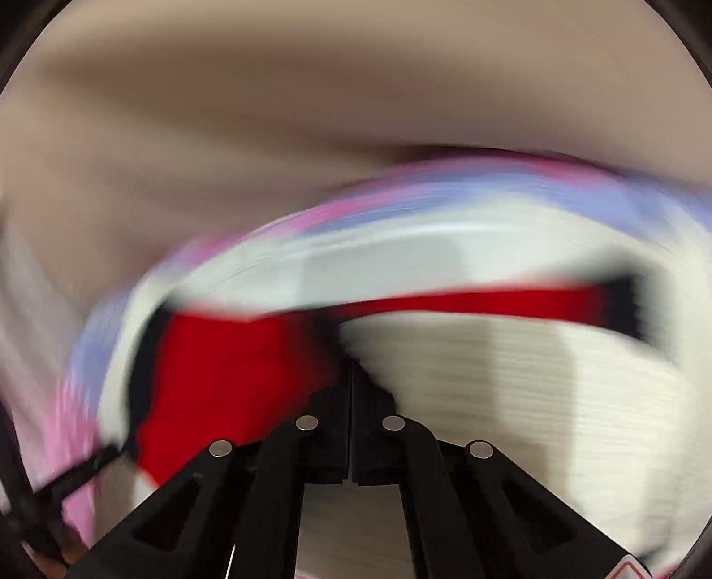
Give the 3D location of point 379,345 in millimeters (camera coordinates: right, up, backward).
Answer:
(10, -23, -113)

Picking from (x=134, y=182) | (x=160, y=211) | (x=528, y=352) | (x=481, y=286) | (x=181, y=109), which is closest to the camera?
(x=528, y=352)

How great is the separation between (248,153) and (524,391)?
29.9 cm

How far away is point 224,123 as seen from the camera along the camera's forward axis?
21.2 centimetres

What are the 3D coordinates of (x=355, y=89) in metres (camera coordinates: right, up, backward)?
(-0.001, 0.144, -0.164)

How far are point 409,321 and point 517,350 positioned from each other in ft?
0.151

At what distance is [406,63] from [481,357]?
0.567ft

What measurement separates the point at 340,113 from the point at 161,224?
0.339 meters

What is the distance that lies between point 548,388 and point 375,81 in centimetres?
20.2

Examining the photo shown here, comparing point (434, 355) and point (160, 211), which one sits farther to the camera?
point (160, 211)

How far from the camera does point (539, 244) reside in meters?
0.109

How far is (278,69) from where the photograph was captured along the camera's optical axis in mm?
145

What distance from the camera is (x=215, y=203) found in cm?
31.5

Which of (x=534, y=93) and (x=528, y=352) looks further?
(x=534, y=93)

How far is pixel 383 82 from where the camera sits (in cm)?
15.2

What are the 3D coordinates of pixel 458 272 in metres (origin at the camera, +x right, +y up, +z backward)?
(0.046, 0.008, -0.118)

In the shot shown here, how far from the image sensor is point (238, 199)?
11.92 inches

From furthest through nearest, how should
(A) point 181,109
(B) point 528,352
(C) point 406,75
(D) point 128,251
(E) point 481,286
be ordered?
(D) point 128,251 → (A) point 181,109 → (C) point 406,75 → (E) point 481,286 → (B) point 528,352

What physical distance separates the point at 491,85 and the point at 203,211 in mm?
357

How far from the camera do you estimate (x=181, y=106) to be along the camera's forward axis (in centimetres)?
18.2

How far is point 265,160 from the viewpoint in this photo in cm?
25.6

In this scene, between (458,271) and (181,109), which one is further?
(181,109)

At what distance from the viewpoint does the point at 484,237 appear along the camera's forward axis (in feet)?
0.402
